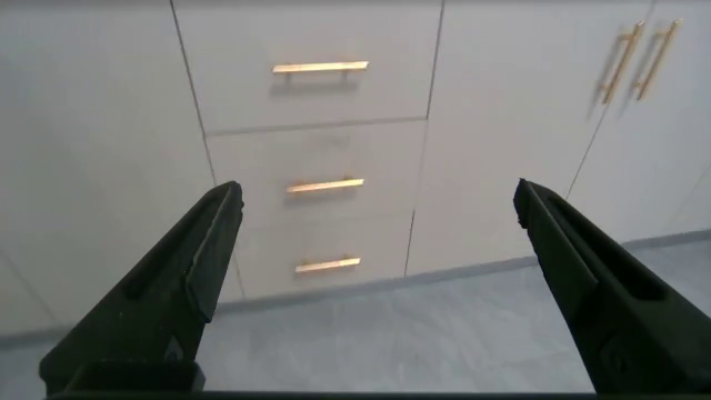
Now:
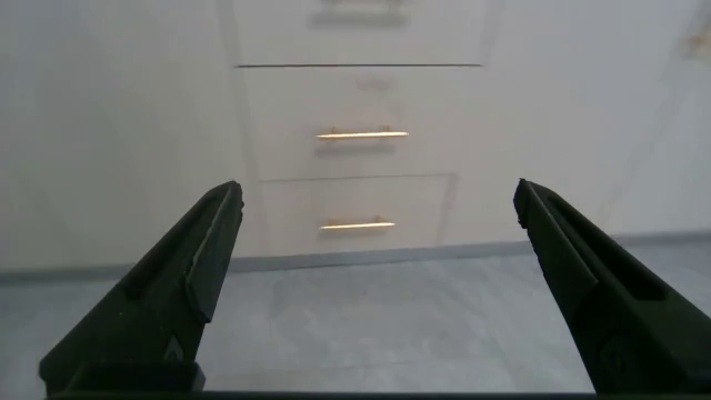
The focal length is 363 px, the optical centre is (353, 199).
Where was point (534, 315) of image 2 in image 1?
[497, 333]
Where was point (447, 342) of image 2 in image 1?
[419, 367]
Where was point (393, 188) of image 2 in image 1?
[359, 227]
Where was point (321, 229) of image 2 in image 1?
[296, 270]
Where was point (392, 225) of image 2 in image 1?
[359, 260]
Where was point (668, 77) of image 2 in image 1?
[588, 117]
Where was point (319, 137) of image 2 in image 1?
[287, 189]
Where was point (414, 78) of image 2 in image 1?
[369, 133]
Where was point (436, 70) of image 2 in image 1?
[387, 125]
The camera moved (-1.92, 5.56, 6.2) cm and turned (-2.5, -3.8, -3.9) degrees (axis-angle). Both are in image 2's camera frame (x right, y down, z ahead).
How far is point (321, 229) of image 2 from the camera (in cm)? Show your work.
Match in image 1: (296, 270)
Lens distortion: small
Corrected for the turn = (296, 270) rotated by (2.5, 3.8, 3.9) degrees = (317, 250)
Shift in y = 250 - 229 = 21 px
Pixels from centre = 250 - 199 = 51 px
Depth = (focal length × move down - pixels from centre × move ahead) / shift = (363 × 5.56 - 51 × 6.2) / 21 = (2018.28 - 316.2) / 21 = 1702.08 / 21 = 81.1 cm
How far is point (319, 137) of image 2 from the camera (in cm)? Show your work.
Match in image 1: (287, 189)
Lens distortion: small
Corrected for the turn = (287, 189) rotated by (2.5, 3.8, 3.9) degrees = (313, 170)
Shift in y = 170 - 137 = 33 px
Pixels from centre = 170 - 199 = -29 px
Depth = (focal length × move down - pixels from centre × move ahead) / shift = (363 × 5.56 - (-29) × 6.2) / 33 = (2018.28 - (-179.8)) / 33 = 2198.08 / 33 = 66.6 cm
